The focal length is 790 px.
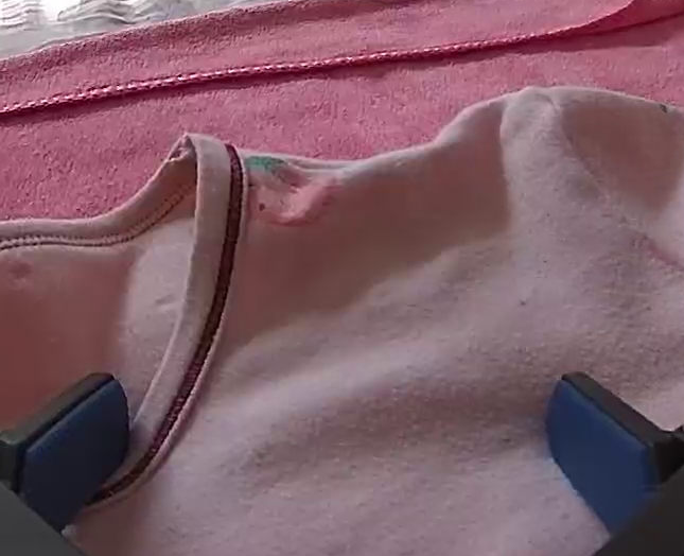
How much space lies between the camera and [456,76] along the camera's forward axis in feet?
0.901

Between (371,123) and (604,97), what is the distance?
7.5cm

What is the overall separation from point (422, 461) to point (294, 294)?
49 millimetres

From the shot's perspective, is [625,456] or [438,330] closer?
[625,456]

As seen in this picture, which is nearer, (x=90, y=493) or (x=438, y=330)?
(x=90, y=493)

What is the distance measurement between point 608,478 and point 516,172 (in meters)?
0.096

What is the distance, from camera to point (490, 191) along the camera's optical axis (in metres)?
0.191

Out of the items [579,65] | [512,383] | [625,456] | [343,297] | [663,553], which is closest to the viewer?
[663,553]

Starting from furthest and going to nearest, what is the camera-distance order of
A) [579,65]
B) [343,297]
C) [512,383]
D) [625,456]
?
[579,65]
[343,297]
[512,383]
[625,456]

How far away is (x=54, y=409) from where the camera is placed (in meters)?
0.122

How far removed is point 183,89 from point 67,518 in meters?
0.174

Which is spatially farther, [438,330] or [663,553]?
[438,330]

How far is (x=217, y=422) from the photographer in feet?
0.500

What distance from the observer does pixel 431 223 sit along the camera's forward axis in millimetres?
186

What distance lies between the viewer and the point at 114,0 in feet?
1.075

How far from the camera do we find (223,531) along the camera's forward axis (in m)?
0.135

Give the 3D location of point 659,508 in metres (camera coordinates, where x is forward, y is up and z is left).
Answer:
(0.081, -0.026, -0.035)

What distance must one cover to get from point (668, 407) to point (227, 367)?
0.091 metres

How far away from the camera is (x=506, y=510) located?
0.135 meters

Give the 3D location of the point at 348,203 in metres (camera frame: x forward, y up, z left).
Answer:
(0.186, 0.018, -0.001)

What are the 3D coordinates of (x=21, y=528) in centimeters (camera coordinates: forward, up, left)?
(7.7, -2.7, 3.4)

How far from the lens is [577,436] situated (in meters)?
0.131

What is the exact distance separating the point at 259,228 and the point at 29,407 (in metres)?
0.066
